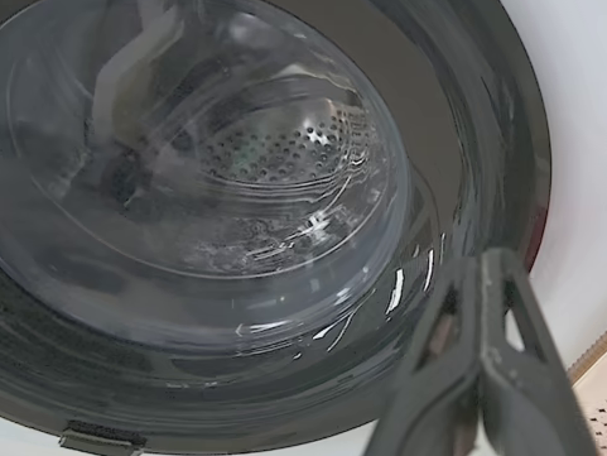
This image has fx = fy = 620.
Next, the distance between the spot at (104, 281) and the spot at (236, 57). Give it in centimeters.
My estimate is 21.8 cm.

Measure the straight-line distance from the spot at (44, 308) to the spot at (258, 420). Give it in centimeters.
About 18.8 cm.

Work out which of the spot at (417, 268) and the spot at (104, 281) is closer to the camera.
The spot at (417, 268) is in front.

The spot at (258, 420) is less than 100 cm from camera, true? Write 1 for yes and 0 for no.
1

